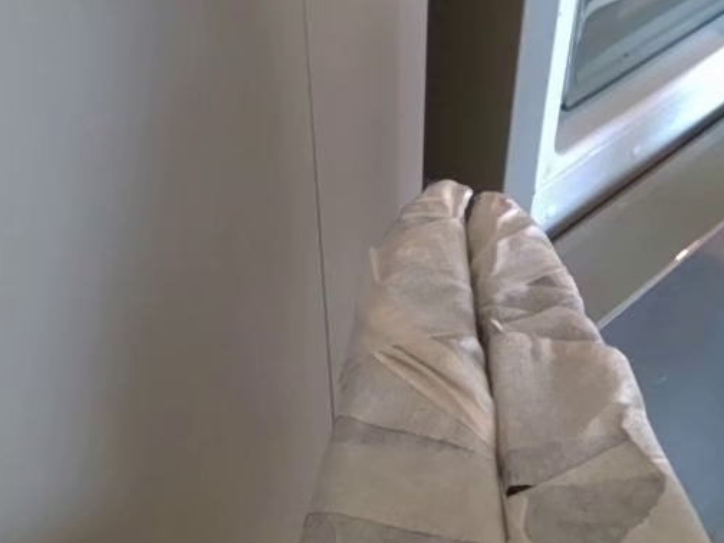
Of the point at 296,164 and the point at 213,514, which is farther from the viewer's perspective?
the point at 213,514

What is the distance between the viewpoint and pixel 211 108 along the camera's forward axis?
13.56 inches

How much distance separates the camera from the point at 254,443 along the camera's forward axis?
1.596ft

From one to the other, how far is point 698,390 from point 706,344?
75 millimetres

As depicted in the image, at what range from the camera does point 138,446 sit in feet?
1.378

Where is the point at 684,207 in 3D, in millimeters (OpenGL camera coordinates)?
(195, 39, -568)

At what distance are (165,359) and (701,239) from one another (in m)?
0.325

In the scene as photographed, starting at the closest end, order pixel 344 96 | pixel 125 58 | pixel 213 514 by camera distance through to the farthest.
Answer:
pixel 125 58
pixel 344 96
pixel 213 514

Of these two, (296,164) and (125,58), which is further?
(296,164)

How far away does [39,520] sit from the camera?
0.399 metres

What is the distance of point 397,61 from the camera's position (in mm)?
403

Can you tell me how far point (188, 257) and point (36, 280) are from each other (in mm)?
65

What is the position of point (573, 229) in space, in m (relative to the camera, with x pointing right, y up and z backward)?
(0.123, 0.025, -0.548)

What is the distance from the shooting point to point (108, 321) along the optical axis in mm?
365

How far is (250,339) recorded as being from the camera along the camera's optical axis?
43.7 centimetres

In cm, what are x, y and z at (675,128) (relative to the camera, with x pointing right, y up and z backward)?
(20.2, 9.3, -60.3)

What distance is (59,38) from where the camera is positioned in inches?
11.34

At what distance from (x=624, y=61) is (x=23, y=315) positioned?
1.231 ft

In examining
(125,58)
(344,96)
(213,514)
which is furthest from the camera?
(213,514)

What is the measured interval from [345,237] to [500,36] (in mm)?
117

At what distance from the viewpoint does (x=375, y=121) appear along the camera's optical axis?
416 mm

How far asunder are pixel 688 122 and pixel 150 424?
0.400 meters

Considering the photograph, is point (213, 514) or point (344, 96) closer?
point (344, 96)
